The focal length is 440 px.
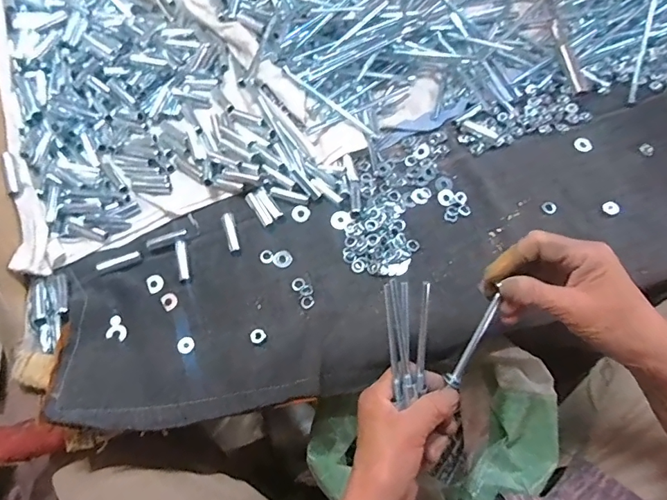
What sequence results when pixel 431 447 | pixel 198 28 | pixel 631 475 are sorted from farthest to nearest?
pixel 198 28 → pixel 631 475 → pixel 431 447

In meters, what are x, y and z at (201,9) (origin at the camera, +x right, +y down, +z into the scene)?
(-0.175, -0.318, 0.572)

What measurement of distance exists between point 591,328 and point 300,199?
293 millimetres

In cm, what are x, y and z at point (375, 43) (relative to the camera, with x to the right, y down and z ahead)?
(5.0, -25.5, 54.4)

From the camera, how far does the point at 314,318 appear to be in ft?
1.413

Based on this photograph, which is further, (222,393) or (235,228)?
(235,228)

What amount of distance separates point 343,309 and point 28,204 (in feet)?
1.136

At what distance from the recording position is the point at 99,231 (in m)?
0.451

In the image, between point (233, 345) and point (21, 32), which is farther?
point (21, 32)

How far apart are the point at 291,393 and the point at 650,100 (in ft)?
1.732

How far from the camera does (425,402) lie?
352 millimetres

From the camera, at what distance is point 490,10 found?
609mm

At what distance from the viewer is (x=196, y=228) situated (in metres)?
0.469

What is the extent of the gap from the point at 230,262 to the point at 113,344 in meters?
0.137

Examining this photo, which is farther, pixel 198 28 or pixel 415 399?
pixel 198 28

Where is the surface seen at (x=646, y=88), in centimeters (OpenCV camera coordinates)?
(38.5, -19.9, 55.8)

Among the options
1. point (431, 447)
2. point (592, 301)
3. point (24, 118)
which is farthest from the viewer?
point (24, 118)

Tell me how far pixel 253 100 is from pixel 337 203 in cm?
18.0

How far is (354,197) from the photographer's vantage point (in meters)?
0.484

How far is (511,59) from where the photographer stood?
0.568 metres

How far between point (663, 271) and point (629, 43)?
0.292 metres

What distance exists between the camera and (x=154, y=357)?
1.358 feet

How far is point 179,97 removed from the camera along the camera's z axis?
1.727 ft
